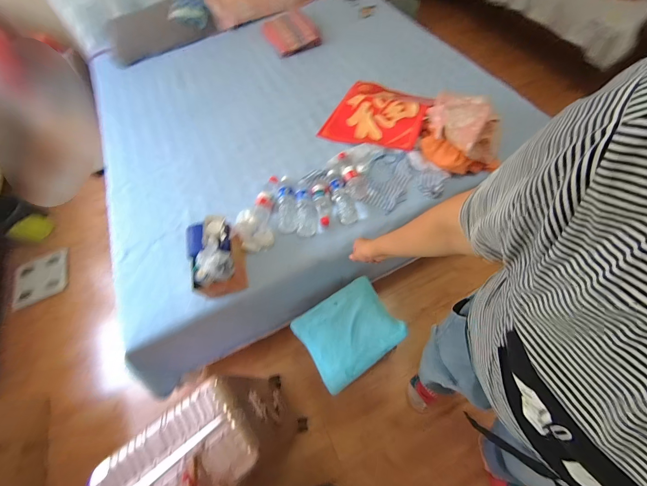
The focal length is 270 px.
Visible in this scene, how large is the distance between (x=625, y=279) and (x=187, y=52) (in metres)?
2.03

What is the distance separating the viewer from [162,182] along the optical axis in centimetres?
114.0

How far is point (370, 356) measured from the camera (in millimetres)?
935

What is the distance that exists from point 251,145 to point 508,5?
6.862ft

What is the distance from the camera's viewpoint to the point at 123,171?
48.99 inches

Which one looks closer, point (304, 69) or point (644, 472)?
point (644, 472)

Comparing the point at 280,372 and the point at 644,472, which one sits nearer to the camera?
the point at 644,472

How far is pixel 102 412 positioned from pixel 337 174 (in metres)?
1.46

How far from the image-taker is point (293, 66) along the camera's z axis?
57.53 inches

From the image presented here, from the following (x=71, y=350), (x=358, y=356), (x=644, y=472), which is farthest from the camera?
(x=71, y=350)

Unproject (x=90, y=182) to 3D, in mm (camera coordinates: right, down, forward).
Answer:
(-1488, -384, 1755)

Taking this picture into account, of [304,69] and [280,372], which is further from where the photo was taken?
[304,69]

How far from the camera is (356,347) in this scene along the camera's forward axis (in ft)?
3.10

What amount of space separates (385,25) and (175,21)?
3.915ft

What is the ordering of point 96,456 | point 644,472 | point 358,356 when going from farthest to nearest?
point 96,456 > point 358,356 > point 644,472

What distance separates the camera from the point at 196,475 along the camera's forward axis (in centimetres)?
60.2

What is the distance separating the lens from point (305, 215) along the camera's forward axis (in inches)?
37.24

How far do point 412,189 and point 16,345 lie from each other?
6.245 ft

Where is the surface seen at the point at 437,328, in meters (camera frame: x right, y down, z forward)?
(0.269, 0.202, 0.646)

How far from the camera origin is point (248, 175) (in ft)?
3.73

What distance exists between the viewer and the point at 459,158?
95.1cm

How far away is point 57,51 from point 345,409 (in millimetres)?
2646

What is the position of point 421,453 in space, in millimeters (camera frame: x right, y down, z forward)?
(373, 801, 1046)
